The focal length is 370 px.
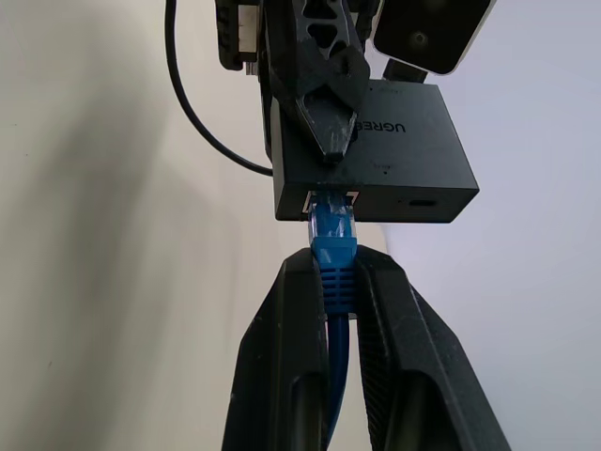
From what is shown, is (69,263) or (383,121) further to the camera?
(69,263)

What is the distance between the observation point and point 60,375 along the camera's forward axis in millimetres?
155

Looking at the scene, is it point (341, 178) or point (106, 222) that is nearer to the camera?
point (341, 178)

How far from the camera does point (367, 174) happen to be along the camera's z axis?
0.096 m

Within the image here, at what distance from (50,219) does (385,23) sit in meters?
0.181

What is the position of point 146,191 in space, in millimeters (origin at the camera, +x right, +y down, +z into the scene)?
(-99, -23, 247)

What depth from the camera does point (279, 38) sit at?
0.111 metres

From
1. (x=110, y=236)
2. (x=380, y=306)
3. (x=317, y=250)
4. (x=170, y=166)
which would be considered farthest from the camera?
(x=170, y=166)

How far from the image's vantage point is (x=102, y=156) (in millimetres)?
224

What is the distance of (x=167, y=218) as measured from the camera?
25.5cm

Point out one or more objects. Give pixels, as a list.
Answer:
- blue Ethernet cable (334, 250)

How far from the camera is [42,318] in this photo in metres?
0.157

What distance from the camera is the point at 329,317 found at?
8.9 centimetres

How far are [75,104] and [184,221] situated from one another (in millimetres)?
99

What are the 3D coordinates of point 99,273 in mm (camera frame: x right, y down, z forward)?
(-101, 25, 190)

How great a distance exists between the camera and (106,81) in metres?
0.253

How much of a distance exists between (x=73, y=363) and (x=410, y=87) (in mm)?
177

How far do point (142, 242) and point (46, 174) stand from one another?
0.208 ft
